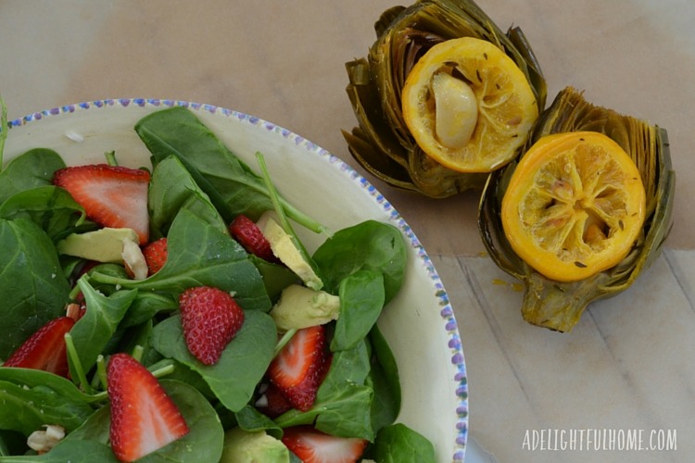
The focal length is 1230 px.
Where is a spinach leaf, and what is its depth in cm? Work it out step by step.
Location: (209, 164)
Edges: (146, 116), (319, 231)
Span in the image = sqrt((319 - 146)^2 + (231 - 116)^2) = 208 px
Actual span ≈ 7.6 cm
Distance = focal length * actual span / span in the image = 1230 * 7.6 / 208 = 44.9 cm
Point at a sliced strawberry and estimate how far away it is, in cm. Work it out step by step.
Location: (109, 194)
Edges: (59, 169), (148, 215)
Span in the image = sqrt((148 - 59)^2 + (215 - 169)^2) = 100 px
Actual span ≈ 3.6 cm
Distance = focal length * actual span / span in the image = 1230 * 3.6 / 100 = 44.3 cm
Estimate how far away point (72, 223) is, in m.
0.451
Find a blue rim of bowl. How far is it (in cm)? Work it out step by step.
Location: (363, 183)
Edges: (115, 98), (467, 380)
Span in the image = sqrt((467 - 115)^2 + (380 - 98)^2) = 451 px
Actual span ≈ 15.7 cm
Distance = focal length * actual span / span in the image = 1230 * 15.7 / 451 = 42.8 cm
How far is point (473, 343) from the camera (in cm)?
49.3
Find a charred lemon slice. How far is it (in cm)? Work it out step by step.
Location: (574, 206)
Edges: (542, 274), (605, 135)
Span in the image = sqrt((605 - 542)^2 + (274 - 135)^2) = 153 px
Actual span ≈ 5.8 cm
Distance = focal length * actual span / span in the image = 1230 * 5.8 / 153 = 46.6 cm
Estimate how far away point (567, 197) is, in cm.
46.5
